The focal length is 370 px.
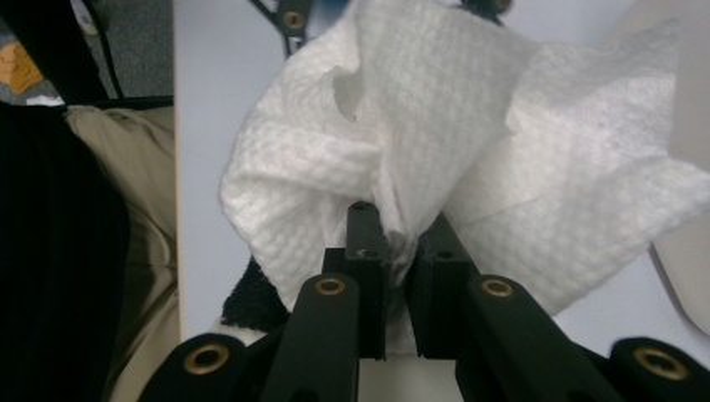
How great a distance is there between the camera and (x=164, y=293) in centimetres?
35.0

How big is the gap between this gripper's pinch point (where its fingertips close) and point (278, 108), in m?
0.05

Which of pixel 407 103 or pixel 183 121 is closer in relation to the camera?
pixel 407 103

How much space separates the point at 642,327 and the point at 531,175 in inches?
8.51

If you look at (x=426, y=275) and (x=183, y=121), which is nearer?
(x=426, y=275)

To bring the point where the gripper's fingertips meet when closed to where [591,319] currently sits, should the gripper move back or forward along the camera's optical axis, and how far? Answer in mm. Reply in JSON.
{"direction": "forward", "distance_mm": 131}

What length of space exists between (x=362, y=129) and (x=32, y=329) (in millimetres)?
294

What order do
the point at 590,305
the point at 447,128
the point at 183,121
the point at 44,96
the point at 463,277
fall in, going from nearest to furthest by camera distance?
1. the point at 463,277
2. the point at 447,128
3. the point at 590,305
4. the point at 183,121
5. the point at 44,96

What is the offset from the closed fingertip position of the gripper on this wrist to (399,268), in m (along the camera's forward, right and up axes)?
(-0.019, 0.003, -0.011)

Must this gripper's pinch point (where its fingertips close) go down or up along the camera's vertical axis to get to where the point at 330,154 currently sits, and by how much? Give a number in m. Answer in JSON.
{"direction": "up", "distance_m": 0.019}

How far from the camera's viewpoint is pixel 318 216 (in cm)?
11.3

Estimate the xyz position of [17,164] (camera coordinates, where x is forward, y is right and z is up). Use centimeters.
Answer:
(27.5, -25.6, 2.8)

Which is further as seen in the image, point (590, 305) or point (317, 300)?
point (590, 305)

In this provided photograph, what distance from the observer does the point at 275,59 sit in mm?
293

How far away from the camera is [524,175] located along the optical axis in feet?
0.36

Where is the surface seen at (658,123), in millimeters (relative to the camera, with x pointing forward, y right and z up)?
(100, 84, 22)

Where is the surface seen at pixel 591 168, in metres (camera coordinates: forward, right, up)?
(0.101, 0.066, 0.009)

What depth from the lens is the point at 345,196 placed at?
0.363 ft

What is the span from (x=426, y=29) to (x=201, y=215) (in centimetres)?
19.9

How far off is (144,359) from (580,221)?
0.35 m

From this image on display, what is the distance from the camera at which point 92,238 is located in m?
0.30

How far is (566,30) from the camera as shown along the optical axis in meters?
0.33

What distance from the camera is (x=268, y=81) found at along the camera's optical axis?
28.6cm

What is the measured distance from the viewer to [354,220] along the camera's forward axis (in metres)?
0.09

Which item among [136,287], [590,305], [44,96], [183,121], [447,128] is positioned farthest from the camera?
[44,96]

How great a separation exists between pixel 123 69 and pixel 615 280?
1272 millimetres
